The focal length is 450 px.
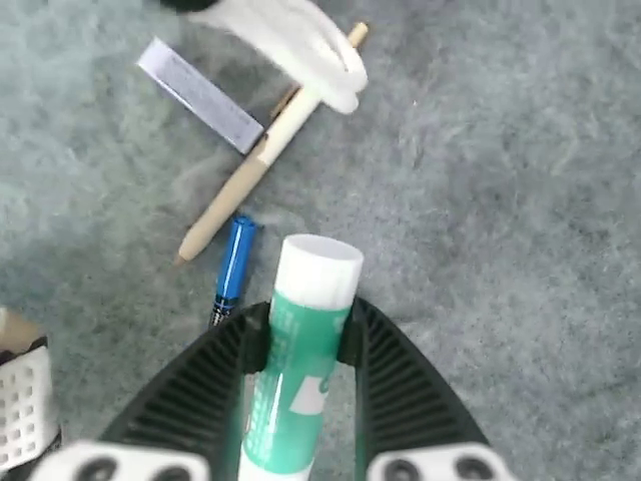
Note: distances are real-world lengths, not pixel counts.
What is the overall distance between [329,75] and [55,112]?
0.135 m

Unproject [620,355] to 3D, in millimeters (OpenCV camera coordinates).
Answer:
(155, 61, 241)

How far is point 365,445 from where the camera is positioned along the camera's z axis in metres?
0.084

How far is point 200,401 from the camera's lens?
9.2 cm

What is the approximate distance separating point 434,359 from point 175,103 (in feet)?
0.611

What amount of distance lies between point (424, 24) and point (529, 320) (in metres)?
0.157

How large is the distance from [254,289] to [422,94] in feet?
0.422

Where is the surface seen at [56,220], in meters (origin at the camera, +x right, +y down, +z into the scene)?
(-0.141, -0.010, 0.234)

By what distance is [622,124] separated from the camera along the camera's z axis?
217mm

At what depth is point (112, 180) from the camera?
0.749ft

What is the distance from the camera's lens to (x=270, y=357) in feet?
0.404

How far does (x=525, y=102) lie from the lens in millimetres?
216

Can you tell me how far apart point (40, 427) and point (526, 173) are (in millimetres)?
280

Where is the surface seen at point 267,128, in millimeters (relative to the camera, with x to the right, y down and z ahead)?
(-30, -54, 218)

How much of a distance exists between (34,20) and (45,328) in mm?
156

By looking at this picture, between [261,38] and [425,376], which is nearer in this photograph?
[425,376]

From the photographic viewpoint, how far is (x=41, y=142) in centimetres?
22.5

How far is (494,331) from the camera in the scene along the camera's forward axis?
0.240 meters

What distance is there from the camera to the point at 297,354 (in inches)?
4.72

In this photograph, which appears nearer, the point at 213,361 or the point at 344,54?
the point at 213,361

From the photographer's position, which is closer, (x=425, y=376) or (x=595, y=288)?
(x=425, y=376)
